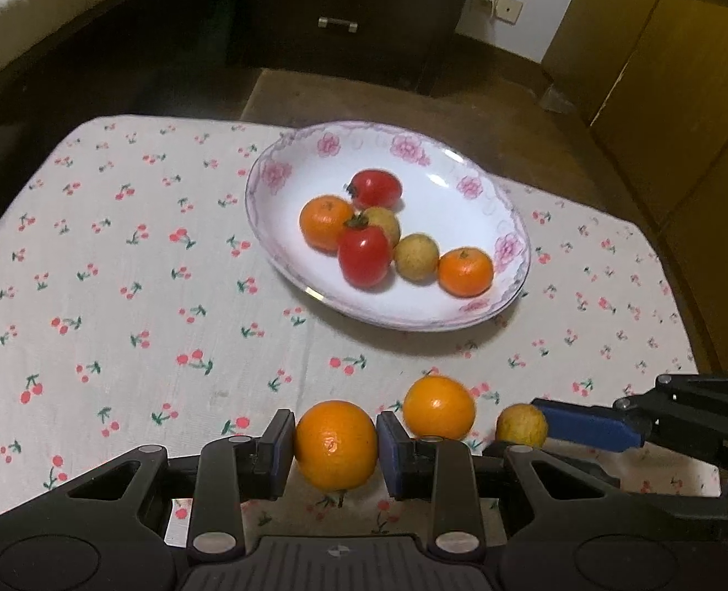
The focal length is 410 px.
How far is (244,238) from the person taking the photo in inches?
9.92

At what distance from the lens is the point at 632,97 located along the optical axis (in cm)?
79.9

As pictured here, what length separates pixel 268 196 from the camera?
0.813 ft

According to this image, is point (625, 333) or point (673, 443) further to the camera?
point (625, 333)

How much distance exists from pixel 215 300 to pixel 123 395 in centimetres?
7.4

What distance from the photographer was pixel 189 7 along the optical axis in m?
0.577

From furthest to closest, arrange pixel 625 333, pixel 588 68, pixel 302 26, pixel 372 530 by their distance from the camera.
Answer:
1. pixel 588 68
2. pixel 302 26
3. pixel 625 333
4. pixel 372 530

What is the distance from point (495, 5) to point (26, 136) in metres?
1.387

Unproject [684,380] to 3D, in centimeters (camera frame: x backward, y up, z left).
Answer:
(-14.4, -3.5, -14.9)

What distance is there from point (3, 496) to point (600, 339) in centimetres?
39.2

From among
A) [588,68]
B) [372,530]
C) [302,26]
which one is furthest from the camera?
[588,68]

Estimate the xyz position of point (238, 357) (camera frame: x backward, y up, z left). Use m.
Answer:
(-0.204, -0.032, 0.065)

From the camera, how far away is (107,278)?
0.210 meters

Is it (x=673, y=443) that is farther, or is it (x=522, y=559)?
(x=673, y=443)

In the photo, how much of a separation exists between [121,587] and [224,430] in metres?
0.144

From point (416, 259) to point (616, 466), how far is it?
190 mm

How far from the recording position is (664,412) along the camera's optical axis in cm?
13.2

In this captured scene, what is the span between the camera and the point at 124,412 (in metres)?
0.170

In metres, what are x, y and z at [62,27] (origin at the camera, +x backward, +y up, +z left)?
(-0.263, 0.282, 0.294)

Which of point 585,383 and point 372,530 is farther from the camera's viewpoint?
point 585,383

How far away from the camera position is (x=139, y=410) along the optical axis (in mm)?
173

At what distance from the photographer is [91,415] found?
16.3 cm

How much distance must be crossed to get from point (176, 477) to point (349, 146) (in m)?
0.271
